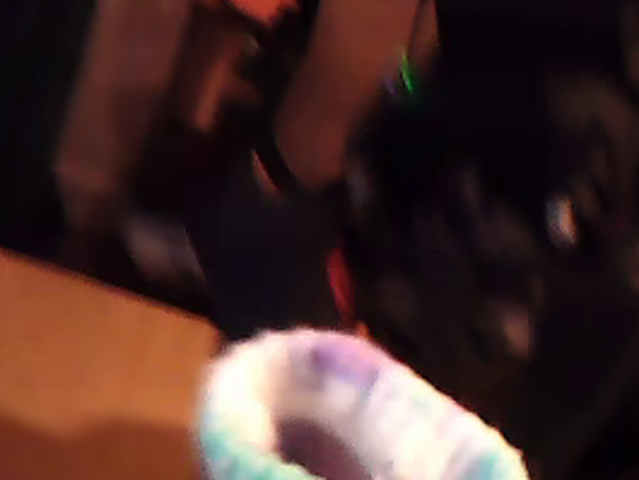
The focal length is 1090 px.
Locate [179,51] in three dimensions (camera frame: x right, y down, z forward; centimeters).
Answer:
(-26.0, -35.4, 214.9)

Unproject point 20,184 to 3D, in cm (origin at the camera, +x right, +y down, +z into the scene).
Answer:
(-50.7, -9.2, 197.5)

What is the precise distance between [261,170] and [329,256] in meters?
1.314

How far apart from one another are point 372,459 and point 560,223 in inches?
3.67

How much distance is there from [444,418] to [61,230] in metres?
2.121

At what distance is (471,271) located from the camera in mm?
220

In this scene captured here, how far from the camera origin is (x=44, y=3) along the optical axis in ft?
5.904

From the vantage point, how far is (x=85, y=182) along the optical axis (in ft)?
7.311

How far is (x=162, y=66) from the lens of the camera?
2.160 meters

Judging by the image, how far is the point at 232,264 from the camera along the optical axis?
0.213 meters

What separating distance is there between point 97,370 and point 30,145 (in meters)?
1.357

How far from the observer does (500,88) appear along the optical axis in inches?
8.70

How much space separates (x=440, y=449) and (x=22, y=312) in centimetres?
56.8

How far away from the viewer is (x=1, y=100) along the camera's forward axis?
185.0 centimetres

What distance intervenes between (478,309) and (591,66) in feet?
0.180

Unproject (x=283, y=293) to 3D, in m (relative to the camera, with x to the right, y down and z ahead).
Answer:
(-0.007, 0.010, 0.209)

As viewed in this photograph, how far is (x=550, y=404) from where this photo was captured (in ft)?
0.657

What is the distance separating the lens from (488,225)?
0.218 m
